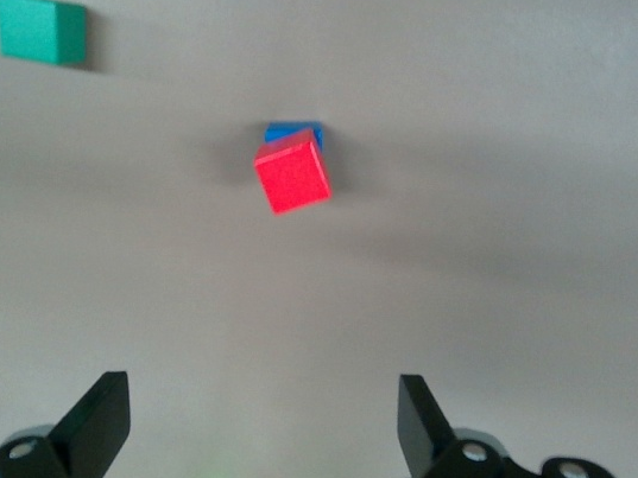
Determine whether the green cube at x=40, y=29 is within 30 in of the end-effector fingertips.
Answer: Yes.
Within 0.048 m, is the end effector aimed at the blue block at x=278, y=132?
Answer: No.
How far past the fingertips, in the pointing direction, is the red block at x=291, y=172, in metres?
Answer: 0.206 m.
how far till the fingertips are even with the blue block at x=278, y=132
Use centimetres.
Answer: 25.3 cm.
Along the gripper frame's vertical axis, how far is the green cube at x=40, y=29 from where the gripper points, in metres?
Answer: Up: 0.188 m.
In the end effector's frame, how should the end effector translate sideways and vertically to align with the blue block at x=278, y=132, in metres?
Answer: Left: 0.005 m / up: 0.107 m.
